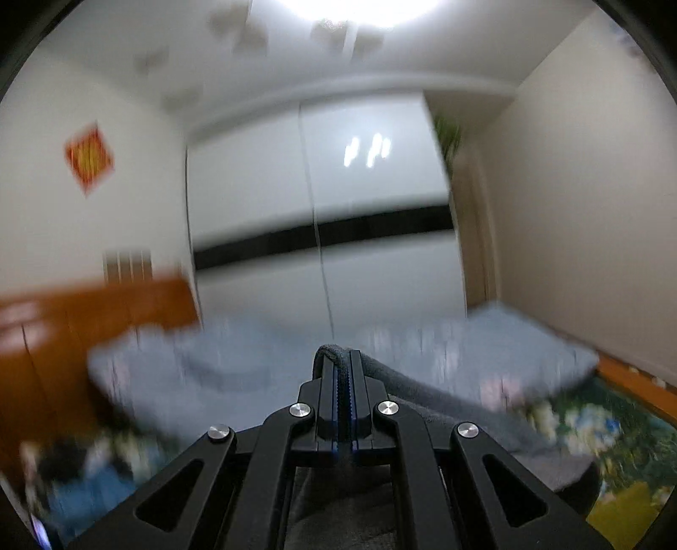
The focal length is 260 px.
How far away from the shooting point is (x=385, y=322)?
1.760 meters

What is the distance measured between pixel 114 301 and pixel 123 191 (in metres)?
0.727

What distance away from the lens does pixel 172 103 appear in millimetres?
1388

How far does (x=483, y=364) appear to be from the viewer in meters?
0.740

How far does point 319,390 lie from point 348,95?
2.123 meters

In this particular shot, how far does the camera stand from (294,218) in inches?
68.01

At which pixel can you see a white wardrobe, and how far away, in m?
(317, 203), 1.698 m

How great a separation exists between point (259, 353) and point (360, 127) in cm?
162.1

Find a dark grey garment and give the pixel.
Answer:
(444, 406)

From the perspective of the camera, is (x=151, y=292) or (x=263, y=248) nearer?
(x=151, y=292)

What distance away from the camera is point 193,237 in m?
1.813

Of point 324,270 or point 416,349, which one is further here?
point 324,270

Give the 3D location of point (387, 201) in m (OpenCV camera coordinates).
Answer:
(0.335, -0.608, 1.658)

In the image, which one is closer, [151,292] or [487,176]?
[151,292]

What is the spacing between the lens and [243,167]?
1.701 meters

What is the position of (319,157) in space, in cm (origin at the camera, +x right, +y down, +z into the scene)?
(-12.8, -94.3, 164.9)

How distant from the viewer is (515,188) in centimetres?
201.8

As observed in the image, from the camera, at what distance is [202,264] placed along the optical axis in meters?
1.832

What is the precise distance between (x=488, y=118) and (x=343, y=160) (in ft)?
5.777
